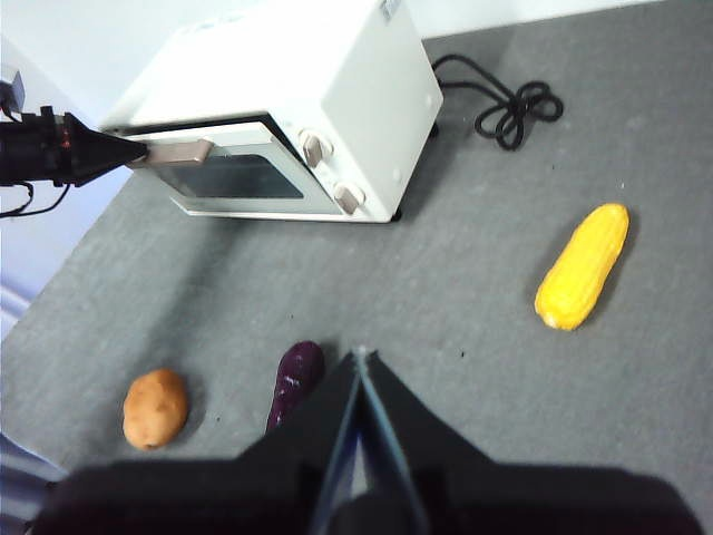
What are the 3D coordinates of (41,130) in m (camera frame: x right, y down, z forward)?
(-0.312, -0.130, 0.486)

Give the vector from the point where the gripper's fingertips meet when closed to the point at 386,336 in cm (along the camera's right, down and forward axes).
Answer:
(2.2, 4.7, 38.3)

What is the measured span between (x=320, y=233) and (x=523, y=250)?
10.32 inches

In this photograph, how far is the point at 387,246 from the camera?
586 mm

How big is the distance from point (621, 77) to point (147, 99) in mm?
555

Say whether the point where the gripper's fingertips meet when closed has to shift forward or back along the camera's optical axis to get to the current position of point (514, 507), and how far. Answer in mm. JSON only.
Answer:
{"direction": "back", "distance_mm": 81}

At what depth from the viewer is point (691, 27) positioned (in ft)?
1.892

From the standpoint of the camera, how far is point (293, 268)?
25.04 inches

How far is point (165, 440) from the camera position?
1.740ft

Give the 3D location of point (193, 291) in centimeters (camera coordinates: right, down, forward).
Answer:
(-23.8, 3.5, 69.6)

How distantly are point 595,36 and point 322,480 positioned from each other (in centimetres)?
71.5

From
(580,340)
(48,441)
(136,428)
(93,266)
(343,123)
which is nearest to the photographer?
(580,340)

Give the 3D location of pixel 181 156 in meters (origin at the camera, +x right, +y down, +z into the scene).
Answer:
(-0.196, -0.116, 0.536)

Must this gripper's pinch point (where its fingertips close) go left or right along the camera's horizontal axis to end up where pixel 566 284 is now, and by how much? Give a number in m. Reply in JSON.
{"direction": "right", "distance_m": 0.168}

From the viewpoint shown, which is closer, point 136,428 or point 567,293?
point 567,293

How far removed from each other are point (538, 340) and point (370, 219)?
22.4cm

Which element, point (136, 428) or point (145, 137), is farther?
point (145, 137)

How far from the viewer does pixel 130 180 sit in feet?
3.197

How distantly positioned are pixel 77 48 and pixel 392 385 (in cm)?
130.2

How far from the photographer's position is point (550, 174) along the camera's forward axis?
0.543m

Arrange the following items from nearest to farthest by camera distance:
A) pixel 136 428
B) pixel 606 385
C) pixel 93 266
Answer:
pixel 606 385
pixel 136 428
pixel 93 266

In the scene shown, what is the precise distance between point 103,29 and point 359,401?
119.7 cm

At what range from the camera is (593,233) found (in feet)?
1.442

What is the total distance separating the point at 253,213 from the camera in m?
0.685

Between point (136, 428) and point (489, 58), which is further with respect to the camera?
point (489, 58)

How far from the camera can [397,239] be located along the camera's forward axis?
23.08 inches

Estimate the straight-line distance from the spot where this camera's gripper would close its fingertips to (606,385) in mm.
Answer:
337
